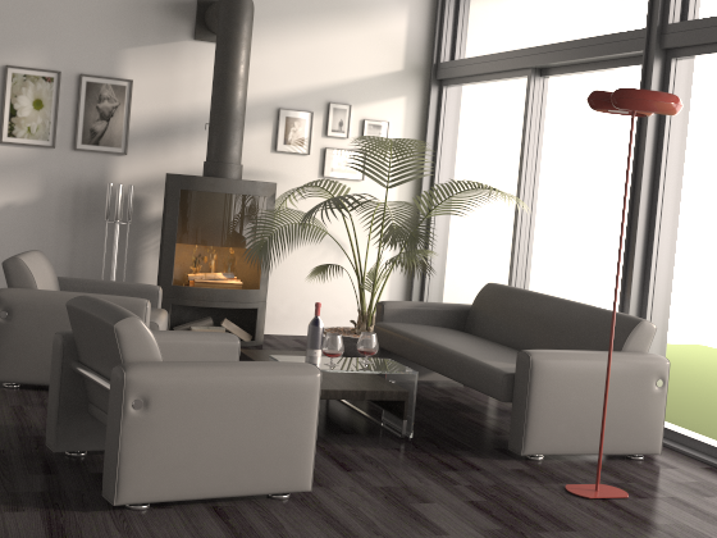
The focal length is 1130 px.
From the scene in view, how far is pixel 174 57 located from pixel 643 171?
3972 millimetres

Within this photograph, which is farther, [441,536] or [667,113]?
[667,113]

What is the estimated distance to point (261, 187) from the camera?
27.7 feet

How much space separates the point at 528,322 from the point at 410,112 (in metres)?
3.25

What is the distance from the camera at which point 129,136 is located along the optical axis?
8750 millimetres

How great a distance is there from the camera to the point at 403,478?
506 centimetres

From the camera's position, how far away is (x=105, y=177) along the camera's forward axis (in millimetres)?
8721

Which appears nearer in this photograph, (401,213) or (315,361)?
(315,361)

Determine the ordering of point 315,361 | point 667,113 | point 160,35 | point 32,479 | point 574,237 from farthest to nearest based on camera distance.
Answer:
point 574,237 → point 160,35 → point 315,361 → point 667,113 → point 32,479

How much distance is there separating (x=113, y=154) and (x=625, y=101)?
4.96 meters

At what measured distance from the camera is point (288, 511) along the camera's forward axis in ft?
14.5

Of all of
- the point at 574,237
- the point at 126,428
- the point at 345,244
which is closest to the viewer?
the point at 126,428

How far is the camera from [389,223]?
9.57m

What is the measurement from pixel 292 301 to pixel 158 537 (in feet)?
17.7

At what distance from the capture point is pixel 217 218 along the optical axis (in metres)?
8.30

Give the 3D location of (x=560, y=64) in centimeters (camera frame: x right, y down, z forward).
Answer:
(138, -140, 770)

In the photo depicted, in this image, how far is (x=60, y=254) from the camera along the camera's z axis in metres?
8.66

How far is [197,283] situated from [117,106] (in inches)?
59.9

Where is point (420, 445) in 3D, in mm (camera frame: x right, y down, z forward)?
(314, 885, 5744)

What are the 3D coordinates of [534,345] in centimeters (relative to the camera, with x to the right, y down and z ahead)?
(103, 44, 664)

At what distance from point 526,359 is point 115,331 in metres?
2.15

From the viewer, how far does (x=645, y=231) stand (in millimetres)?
6591

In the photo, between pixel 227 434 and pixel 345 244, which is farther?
pixel 345 244
